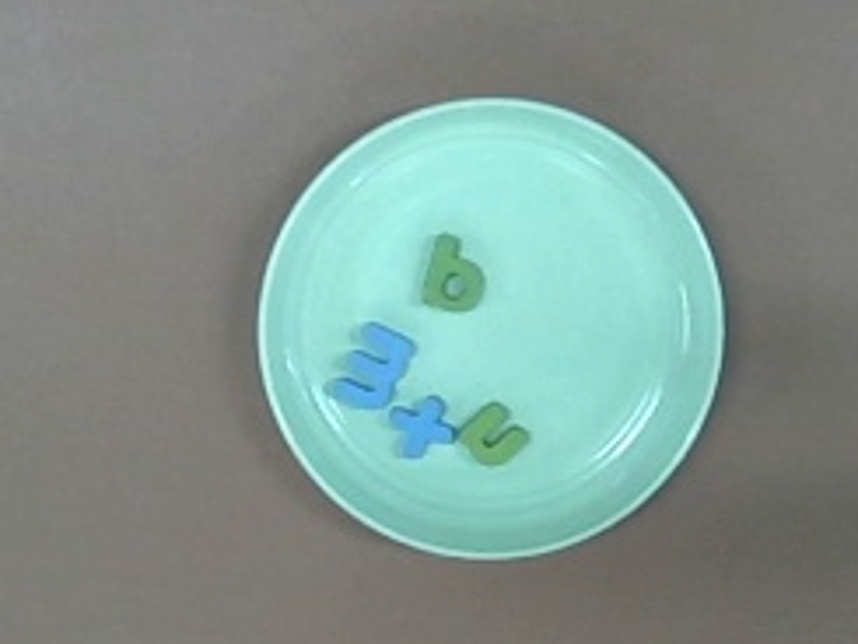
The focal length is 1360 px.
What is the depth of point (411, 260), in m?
0.603
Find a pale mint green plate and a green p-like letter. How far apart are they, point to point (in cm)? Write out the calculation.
Pale mint green plate: at (576, 320), depth ~ 60.5 cm
Green p-like letter: at (450, 281), depth ~ 60.3 cm
Difference across the image ~ 5.9 cm
Depth difference = 60.5 - 60.3 = 0.2 cm
Straight-line distance = sqrt(difference across the image**2 + depth difference**2) = sqrt(5.9**2 + 0.2**2) = 5.9 cm
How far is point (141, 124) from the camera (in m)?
0.601
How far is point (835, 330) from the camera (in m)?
0.610
